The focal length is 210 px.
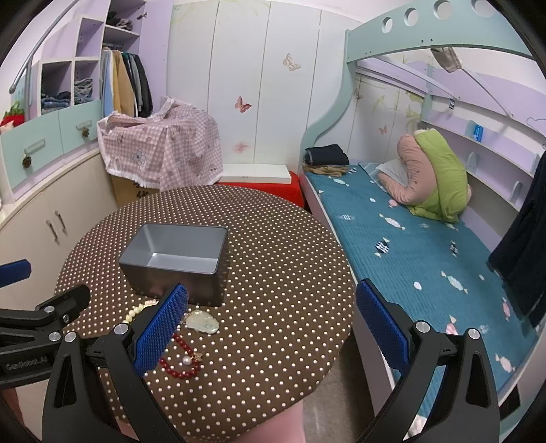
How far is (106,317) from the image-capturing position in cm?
21.9

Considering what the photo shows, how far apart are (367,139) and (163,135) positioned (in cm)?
159.8

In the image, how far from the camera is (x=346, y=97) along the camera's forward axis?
1.384 metres

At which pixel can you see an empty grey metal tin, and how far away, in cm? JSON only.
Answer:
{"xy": [177, 259], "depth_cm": 33.2}

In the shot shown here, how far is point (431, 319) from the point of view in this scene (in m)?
0.524

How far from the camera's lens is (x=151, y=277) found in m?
0.239

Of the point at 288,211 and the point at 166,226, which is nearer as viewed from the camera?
the point at 166,226

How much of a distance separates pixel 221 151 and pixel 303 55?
1048 millimetres

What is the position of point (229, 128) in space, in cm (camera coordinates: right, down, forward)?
(-31.7, -78.5, 154.5)

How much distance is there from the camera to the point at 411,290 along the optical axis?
0.644 meters

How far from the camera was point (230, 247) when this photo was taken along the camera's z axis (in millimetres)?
375

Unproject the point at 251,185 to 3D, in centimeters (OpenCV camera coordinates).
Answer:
(-12.4, -29.5, 148.2)

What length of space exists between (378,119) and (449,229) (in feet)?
3.596

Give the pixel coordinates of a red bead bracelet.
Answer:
[179,361]

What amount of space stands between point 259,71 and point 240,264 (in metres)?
1.562

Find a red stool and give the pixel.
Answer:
(270,187)

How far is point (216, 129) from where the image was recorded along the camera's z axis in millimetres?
1416

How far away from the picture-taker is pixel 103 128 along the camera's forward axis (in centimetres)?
79.4

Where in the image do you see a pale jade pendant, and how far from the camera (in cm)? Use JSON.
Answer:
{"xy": [203, 324], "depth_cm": 23.6}

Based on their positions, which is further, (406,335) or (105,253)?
(105,253)

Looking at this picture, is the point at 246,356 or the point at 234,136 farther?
the point at 234,136
